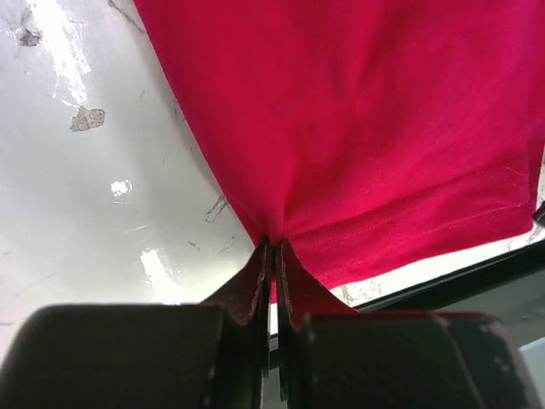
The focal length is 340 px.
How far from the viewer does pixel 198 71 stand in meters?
0.10

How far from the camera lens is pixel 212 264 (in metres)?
0.15

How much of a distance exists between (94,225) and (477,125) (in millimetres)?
164

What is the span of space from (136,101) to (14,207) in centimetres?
5.5

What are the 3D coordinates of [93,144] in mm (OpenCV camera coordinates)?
(-60, -20, 107)

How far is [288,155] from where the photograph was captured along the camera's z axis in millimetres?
127

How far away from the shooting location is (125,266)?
136 mm

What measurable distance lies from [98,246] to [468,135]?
0.16m

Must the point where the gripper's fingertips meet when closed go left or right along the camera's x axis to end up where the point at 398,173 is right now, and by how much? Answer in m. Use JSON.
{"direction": "right", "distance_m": 0.055}

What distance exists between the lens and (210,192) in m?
0.13

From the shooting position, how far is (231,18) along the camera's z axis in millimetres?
98

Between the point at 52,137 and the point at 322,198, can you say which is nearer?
the point at 52,137

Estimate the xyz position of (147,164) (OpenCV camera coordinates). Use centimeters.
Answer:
(-4.5, -1.4, 11.6)

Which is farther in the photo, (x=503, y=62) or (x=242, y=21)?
(x=503, y=62)

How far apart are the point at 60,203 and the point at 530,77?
195 mm

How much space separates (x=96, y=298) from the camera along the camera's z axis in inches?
5.49

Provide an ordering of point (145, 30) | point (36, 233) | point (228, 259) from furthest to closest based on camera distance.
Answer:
point (228, 259) > point (36, 233) > point (145, 30)

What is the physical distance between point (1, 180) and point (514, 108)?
0.20 meters

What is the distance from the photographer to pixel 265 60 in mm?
108

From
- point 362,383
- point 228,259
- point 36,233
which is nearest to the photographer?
point 362,383

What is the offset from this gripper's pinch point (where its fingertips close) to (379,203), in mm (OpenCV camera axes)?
(49, -20, 5)

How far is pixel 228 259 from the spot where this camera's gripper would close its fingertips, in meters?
0.02

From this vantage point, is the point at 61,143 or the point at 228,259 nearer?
the point at 61,143

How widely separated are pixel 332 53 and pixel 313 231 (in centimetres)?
7.5

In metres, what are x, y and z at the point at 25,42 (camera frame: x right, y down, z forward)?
(-0.067, -0.044, 0.088)

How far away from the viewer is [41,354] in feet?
0.11

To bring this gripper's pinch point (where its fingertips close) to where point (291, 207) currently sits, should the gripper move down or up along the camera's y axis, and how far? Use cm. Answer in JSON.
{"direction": "up", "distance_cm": 1.8}
